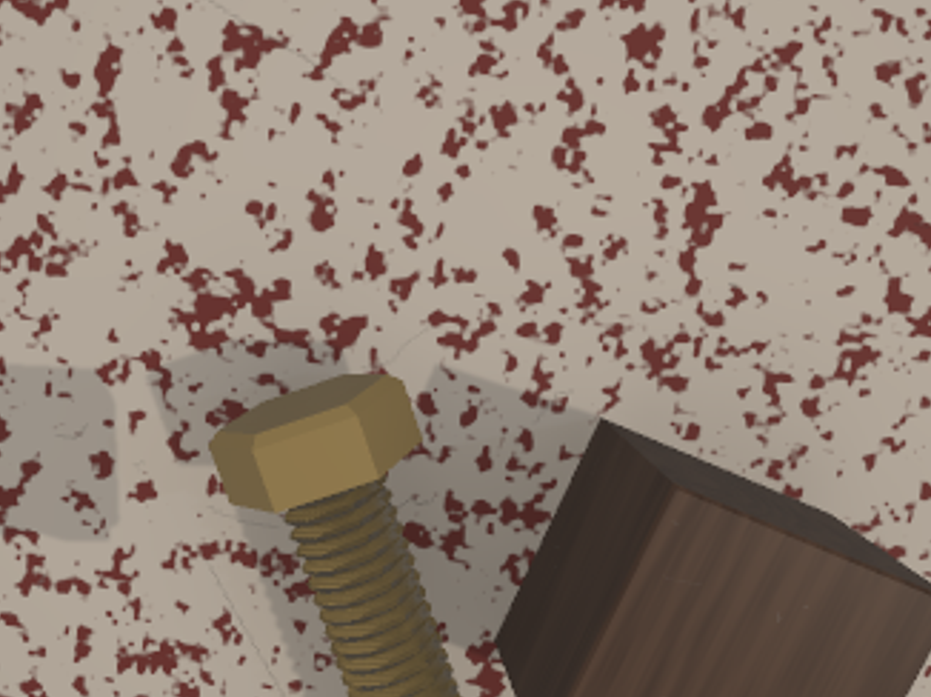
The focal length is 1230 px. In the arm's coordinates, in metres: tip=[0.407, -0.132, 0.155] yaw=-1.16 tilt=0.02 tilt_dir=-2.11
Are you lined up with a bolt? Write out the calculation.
Bolt: at (361, 572)
Going straight down, the gripper lands at: (328, 595)
Offset right in the image ~ 0.005 m
Offset up in the image ~ 0.012 m
Image right, in the arm's axes = (cos(yaw), sin(yaw)) = (cos(-1.16), sin(-1.16)) = (0.399, -0.917)
Image up, in the arm's axes = (-sin(yaw), cos(yaw)) = (0.917, 0.399)
Move = offset right * image right + offset up * image up = 0.005 * (0.399, -0.917) + 0.012 * (0.917, 0.399) = (0.013, 0.000) m
Target = tip + move = (0.407, -0.132) + (0.013, 0.000) = (0.420, -0.132) m
Distance to move = sqrt(0.013**2 + 0.000**2) = 0.013 m
Lined up (within 0.02 m)? 0.013 < 0.02, so yes
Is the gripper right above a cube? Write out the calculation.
Cube: at (712, 644)
Going straight down, the gripper lands at: (328, 595)
Offset right in the image ~ 0.058 m
Offset up in the image ~ 0.008 m (measured parallel to the ground, though from here the point appears below the landing spot)
Image right, in the arm's axes = (cos(yaw), sin(yaw)) = (cos(-1.16), sin(-1.16)) = (0.399, -0.917)
Image up, in the arm's axes = (-sin(yaw), cos(yaw)) = (0.917, 0.399)
Move = offset right * image right + offset up * image up = 0.058 * (0.399, -0.917) + 0.008 * (0.917, 0.399) = (0.030, -0.050) m
Target = tip + move = (0.407, -0.132) + (0.030, -0.050) = (0.437, -0.182) m
Distance to move = sqrt(0.030**2 + (-0.050)**2) = 0.058 m
Lined up (within 0.02 m)? 0.058 >= 0.02, so no
